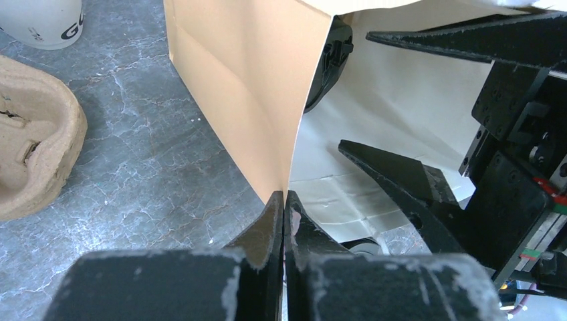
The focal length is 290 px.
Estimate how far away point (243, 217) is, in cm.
32.5
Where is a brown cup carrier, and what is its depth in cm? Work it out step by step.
Pixel: (42, 115)
Edges: (43, 72), (43, 207)
Apparent span = 207 − 72 = 135 px
Physical span ≈ 9.4 cm
Depth = focal length × physical span ÷ apparent span = 290 × 9.4 ÷ 135 = 20.2 cm
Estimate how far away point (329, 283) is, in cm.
3.1
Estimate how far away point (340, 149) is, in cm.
20.8
